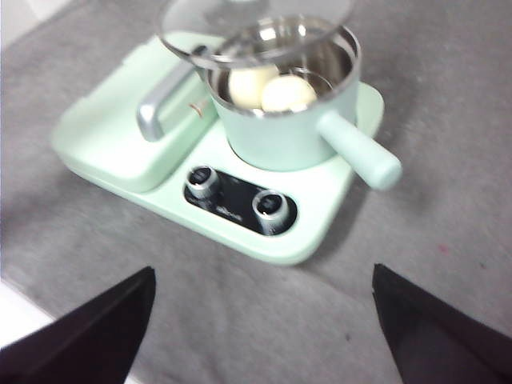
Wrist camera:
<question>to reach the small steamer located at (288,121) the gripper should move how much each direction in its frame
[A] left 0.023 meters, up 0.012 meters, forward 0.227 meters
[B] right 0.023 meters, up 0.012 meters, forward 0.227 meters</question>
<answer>B</answer>
